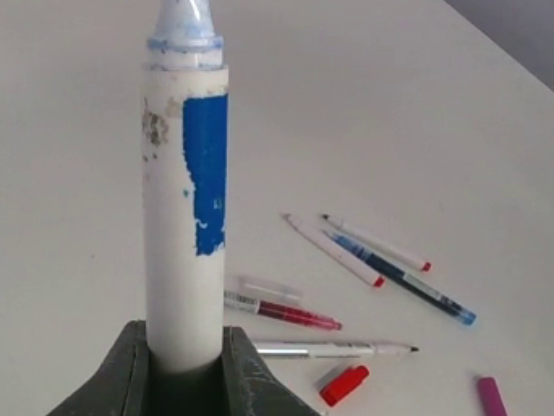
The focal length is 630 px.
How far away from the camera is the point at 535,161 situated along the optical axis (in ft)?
1.983

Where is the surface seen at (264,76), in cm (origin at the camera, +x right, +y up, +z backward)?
(-1.2, 11.3, -56.5)

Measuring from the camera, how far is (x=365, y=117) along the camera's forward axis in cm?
57.2

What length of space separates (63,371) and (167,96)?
0.292 metres

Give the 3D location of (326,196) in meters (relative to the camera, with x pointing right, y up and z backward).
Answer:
(0.037, 0.008, -0.499)

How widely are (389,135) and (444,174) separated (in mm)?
57

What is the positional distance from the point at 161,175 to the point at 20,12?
492 mm

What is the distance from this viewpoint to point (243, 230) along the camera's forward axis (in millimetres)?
453

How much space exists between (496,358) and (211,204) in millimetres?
396

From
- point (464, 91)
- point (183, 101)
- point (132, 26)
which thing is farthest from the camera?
point (464, 91)

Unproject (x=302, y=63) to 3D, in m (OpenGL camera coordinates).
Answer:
(0.021, 0.129, -0.591)

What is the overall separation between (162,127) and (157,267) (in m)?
0.025

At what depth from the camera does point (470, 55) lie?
68.1cm

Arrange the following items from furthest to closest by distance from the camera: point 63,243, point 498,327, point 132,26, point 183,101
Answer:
1. point 132,26
2. point 498,327
3. point 63,243
4. point 183,101

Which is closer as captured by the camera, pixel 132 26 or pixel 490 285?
pixel 490 285

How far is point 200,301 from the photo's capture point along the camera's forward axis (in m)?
0.111

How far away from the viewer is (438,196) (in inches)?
21.14

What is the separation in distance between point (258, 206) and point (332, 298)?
8.8 cm

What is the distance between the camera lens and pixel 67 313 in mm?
371

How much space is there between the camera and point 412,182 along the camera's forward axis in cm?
53.9

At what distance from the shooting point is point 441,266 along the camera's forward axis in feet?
1.610

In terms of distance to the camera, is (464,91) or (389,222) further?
(464,91)

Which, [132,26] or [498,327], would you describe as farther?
[132,26]
